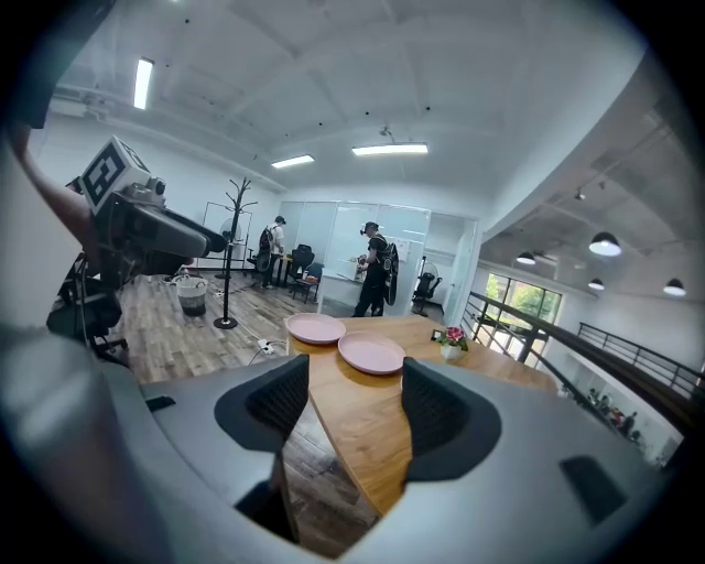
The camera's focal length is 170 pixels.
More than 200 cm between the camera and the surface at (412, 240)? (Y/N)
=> Y
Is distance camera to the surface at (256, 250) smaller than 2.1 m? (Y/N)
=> N
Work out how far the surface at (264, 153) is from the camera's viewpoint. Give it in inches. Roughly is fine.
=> about 135 in
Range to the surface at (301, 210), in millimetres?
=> about 4211 mm
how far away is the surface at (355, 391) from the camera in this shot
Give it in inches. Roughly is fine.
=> about 15 in
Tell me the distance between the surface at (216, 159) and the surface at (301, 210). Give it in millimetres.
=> about 2487 mm
